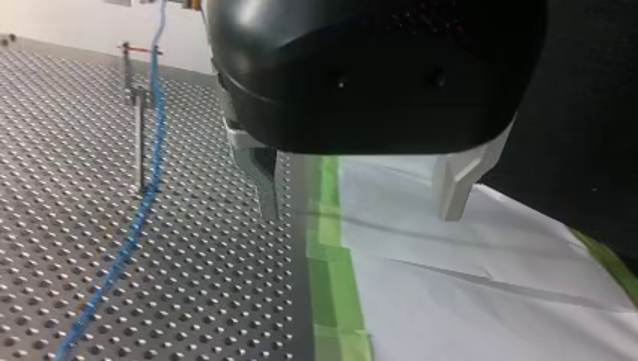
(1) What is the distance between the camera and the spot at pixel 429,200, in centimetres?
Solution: The spot at pixel 429,200 sits about 69.2 cm away.
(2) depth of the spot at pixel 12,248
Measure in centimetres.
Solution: About 41.7 cm.
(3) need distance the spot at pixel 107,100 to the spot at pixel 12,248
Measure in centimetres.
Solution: Approximately 33.3 cm.
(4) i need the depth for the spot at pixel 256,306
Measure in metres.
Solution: 0.428 m.
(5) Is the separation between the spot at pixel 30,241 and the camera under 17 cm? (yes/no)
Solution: no
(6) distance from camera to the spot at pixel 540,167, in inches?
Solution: It's 29.3 in away.
